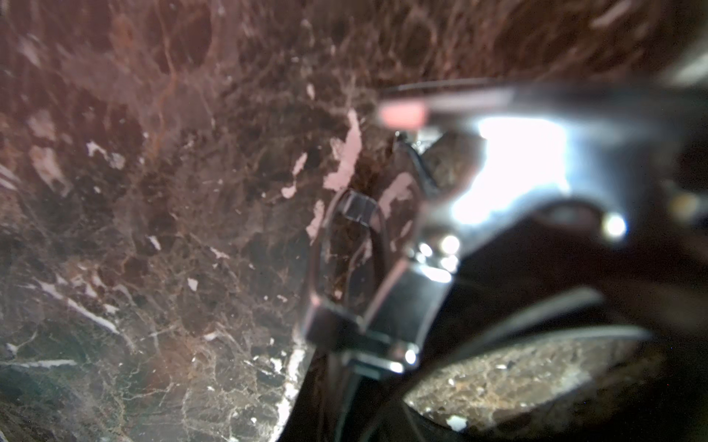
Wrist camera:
Tell me whether the point at column 288, row 130 is closer to the camera than the point at column 439, row 398.
1: Yes
2: No
1
Guess how far the point at column 551, row 367 is from the lens.
1: 3.6 in
2: 6.7 in
3: 1.9 in
1
How far back is the point at column 288, row 369 relative to the point at column 300, row 182, as seen by the camera?
1: 1.0 in
2: 1.7 in
2
How far is the point at column 253, row 96 from where the picture was taken?
1: 4.1 in
2: 6.4 in
3: 1.7 in
4: 2.7 in
4
Would the point at column 136, row 168 be more than 8 in from the camera in this shot?
1: Yes
2: No
2
